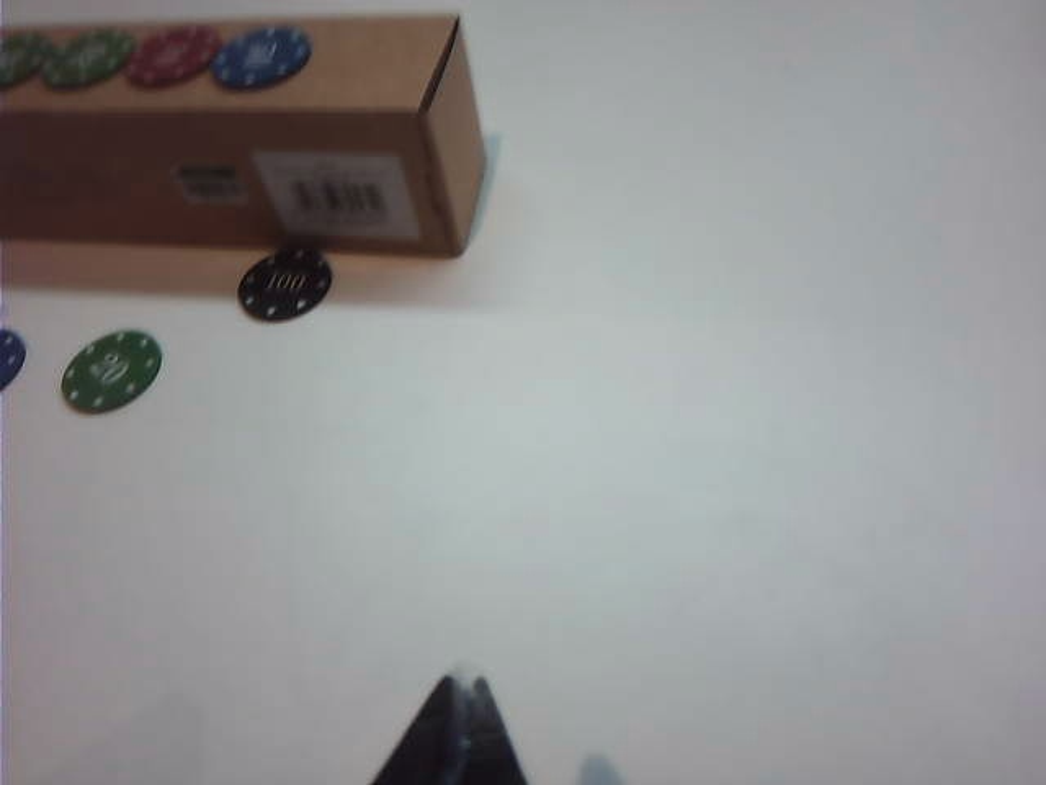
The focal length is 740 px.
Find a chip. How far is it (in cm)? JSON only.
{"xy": [285, 285], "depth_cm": 31.2}
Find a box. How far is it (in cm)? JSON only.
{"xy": [98, 182], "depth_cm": 31.2}
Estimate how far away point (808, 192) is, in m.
0.312
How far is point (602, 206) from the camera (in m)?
0.321
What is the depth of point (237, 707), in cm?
21.6
